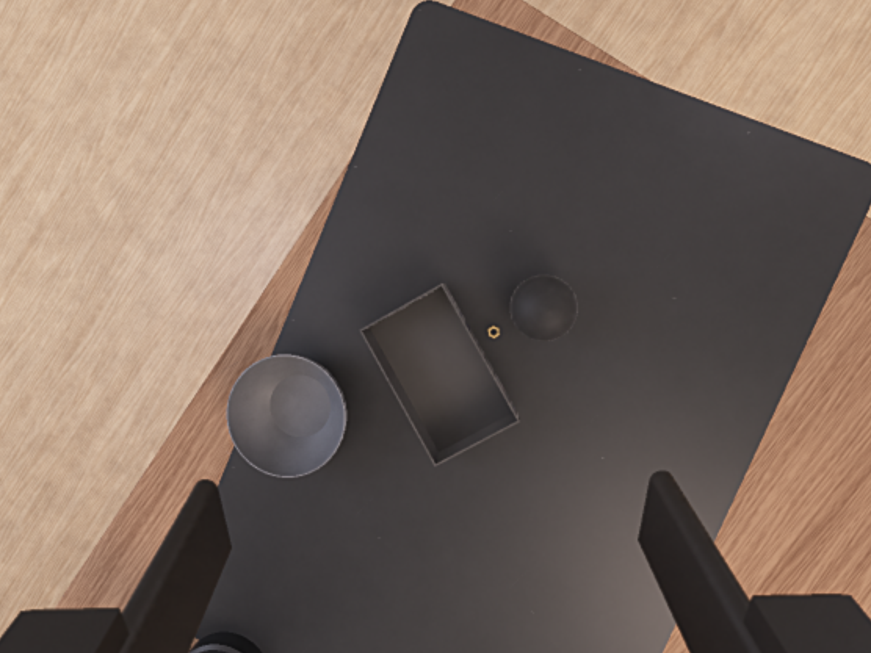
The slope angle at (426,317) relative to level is 0°.
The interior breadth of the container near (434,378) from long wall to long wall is 8.0 cm.
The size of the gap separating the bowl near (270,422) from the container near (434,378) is 4.0 cm.
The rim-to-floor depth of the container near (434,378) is 3.1 cm.
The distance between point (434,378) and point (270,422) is 16.3 cm.
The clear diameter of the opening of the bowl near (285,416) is 10.6 cm.
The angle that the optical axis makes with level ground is 83°.
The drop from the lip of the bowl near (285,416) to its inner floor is 3.6 cm.
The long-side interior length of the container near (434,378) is 13.2 cm.
